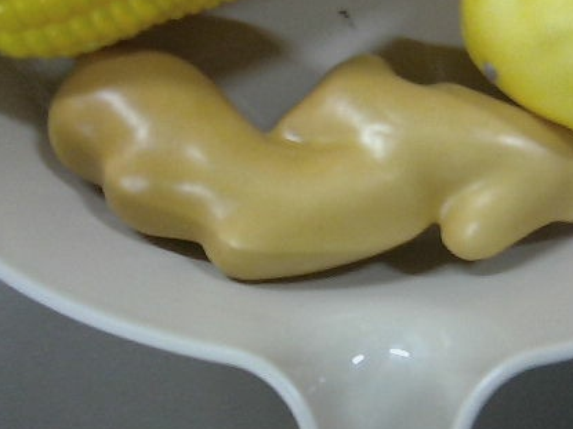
The scene depth at the surface at x=109, y=43 is 162 mm.
The distance between the lens and the surface at x=384, y=221 is 146 mm.
Measured from the camera, the surface at x=467, y=236 is 145 mm away.
Between the surface at x=467, y=236 and the surface at x=384, y=221, the distance is 19 mm.
